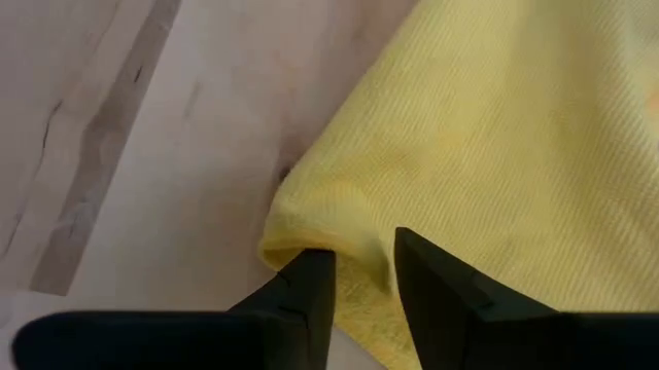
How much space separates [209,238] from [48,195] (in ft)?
0.15

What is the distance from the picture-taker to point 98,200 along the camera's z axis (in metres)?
0.10

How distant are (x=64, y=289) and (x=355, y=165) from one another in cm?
9.2

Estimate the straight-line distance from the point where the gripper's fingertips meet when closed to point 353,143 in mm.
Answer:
34

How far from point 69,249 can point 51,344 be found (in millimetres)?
73

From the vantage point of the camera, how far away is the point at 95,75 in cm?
9.7

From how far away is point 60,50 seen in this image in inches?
3.73

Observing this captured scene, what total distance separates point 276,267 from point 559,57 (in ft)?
0.50

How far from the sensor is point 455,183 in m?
0.13

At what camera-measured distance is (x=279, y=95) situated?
11.6 centimetres

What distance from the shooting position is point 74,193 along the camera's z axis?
0.09 meters

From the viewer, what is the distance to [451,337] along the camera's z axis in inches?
2.51

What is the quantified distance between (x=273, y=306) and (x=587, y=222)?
0.14 meters

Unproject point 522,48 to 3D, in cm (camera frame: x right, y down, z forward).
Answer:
(8.4, -6.2, 14.6)

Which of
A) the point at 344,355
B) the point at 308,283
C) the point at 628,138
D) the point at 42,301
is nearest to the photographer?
the point at 308,283

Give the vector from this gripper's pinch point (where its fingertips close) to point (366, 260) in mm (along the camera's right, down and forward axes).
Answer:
(0, 3, -8)

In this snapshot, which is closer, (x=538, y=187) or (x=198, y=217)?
(x=198, y=217)

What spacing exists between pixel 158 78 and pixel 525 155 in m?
0.14

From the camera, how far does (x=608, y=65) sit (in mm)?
145

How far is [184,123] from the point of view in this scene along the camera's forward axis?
105mm

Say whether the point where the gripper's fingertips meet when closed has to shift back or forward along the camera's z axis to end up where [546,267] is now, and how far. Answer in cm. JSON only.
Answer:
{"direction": "forward", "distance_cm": 2.7}

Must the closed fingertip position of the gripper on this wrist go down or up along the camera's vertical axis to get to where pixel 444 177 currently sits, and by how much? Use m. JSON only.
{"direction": "up", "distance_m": 0.024}

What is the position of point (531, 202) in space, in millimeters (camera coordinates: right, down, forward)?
(84, 6, 139)

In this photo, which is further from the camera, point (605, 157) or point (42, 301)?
point (605, 157)

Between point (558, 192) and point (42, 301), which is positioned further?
point (558, 192)

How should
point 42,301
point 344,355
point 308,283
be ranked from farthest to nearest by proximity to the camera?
point 344,355, point 42,301, point 308,283

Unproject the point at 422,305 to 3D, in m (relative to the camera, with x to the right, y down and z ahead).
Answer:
(0.021, 0.027, 0.078)
